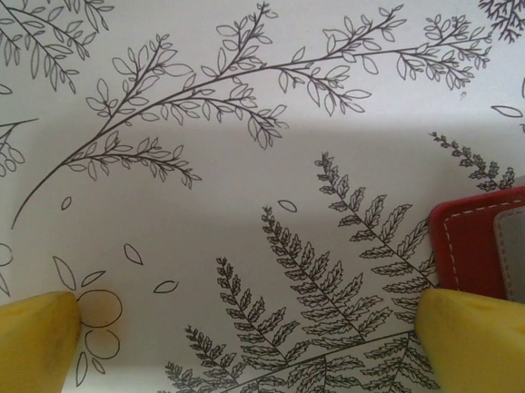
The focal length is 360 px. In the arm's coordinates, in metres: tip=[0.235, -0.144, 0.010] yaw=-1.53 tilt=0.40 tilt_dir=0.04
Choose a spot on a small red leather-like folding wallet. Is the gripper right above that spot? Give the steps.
Small red leather-like folding wallet: at (482, 233)
Going straight down, the gripper lands at: (255, 304)
Error right in the image ≈ 0.058 m
Error up in the image ≈ 0.020 m
Image right, in the arm's axes = (cos(yaw), sin(yaw)) = (cos(-1.53), sin(-1.53)) = (0.041, -0.999)
Image up, in the arm's axes = (-sin(yaw), cos(yaw)) = (0.999, 0.041)
Move = error right × image right + error up × image up = 0.058 × (0.041, -0.999) + 0.020 × (0.999, 0.041) = (0.022, -0.057) m
New position = tip + move = (0.235, -0.144) + (0.022, -0.057) = (0.257, -0.201) m
Distance to move = √(0.022² + (-0.057)²) = 0.061 m
Lined up (within 0.02 m)? 0.061 ≥ 0.02, so no
